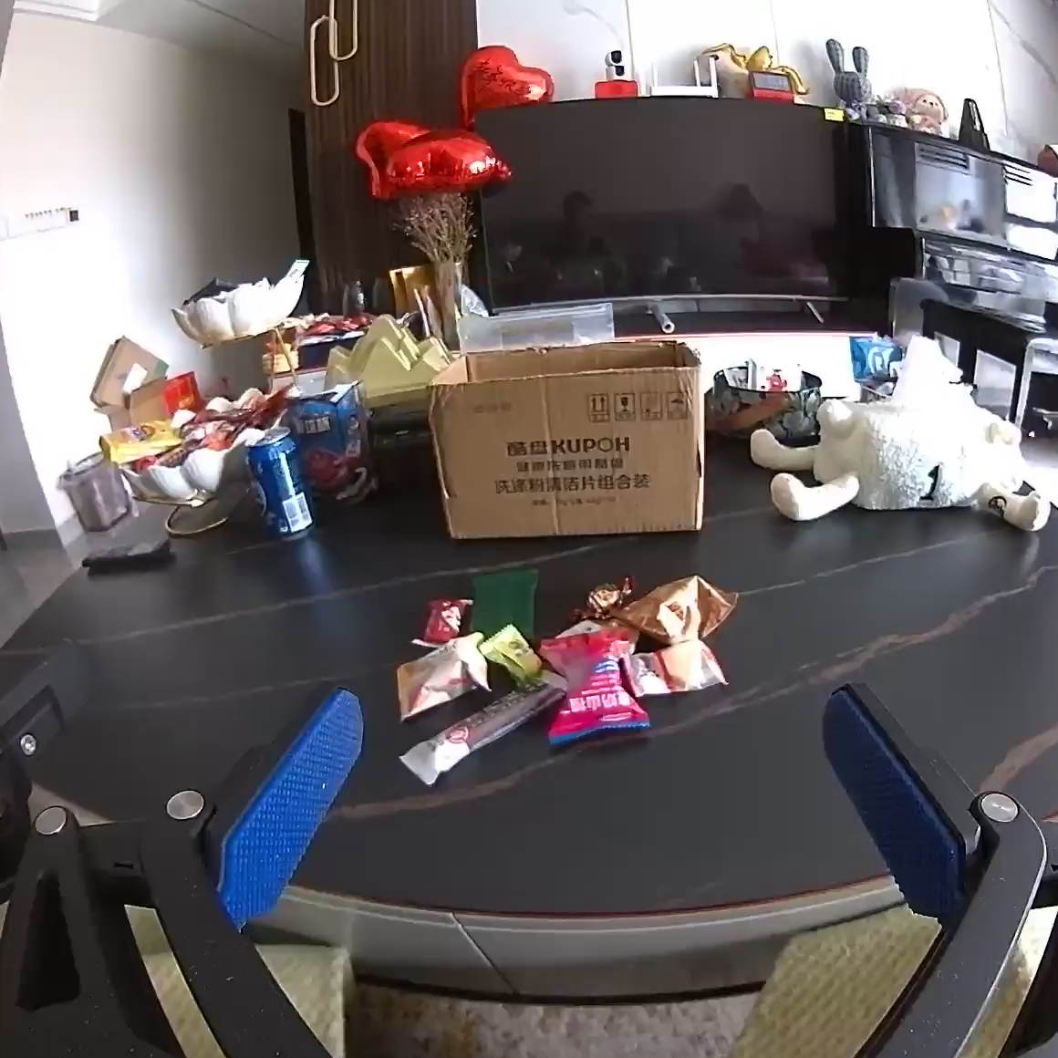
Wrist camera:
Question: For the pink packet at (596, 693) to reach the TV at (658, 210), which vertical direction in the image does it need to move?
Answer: up

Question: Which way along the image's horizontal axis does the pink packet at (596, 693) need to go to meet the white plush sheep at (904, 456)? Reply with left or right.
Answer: right

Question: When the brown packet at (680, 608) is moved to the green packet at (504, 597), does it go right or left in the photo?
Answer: left

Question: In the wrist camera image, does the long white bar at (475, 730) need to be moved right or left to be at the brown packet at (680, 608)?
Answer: right

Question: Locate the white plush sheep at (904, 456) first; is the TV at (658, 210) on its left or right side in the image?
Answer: left

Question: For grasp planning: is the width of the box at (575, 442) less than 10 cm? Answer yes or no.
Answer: no

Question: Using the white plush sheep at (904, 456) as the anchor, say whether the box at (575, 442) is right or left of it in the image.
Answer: left

